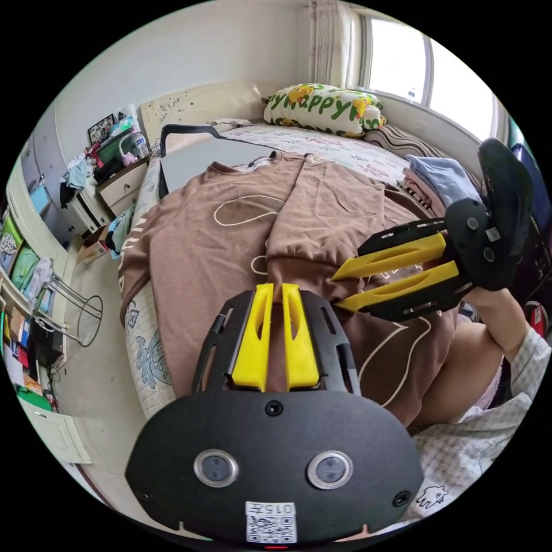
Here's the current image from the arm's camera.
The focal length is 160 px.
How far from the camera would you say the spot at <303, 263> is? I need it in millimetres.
Approximately 188 mm.
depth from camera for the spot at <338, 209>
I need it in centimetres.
About 26.5 cm.
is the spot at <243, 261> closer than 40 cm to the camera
yes
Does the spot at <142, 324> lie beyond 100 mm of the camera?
yes
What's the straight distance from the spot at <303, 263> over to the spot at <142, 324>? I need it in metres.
About 0.237 m, straight-line.
